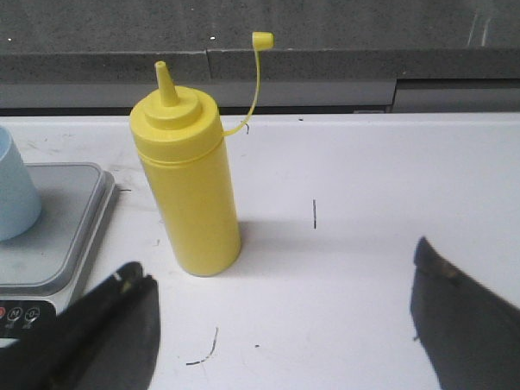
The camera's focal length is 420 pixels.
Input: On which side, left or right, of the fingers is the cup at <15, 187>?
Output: left
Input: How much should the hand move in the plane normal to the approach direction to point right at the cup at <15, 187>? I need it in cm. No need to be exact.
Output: left by 22 cm; down by 6 cm
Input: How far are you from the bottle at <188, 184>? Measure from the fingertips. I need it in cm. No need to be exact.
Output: about 19 cm
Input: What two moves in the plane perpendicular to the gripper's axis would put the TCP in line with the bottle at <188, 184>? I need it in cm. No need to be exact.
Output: left by 6 cm; down by 4 cm
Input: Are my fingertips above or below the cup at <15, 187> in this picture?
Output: below
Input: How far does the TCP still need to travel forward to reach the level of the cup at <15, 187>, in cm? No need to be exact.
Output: about 23 cm
